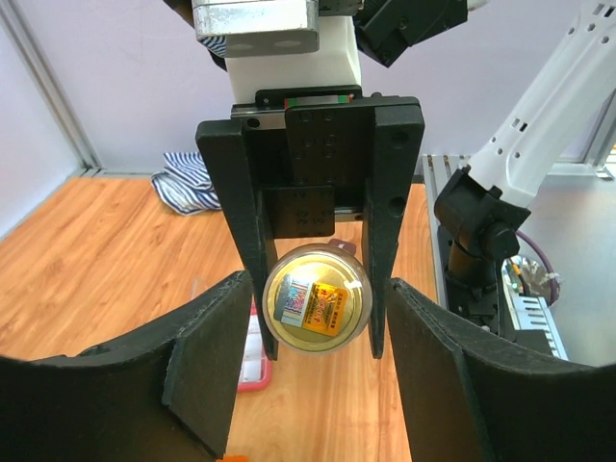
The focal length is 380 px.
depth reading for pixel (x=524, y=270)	20 inches
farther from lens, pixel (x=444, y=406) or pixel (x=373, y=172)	Pixel (x=373, y=172)
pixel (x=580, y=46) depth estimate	12 inches
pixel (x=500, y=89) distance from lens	25 inches
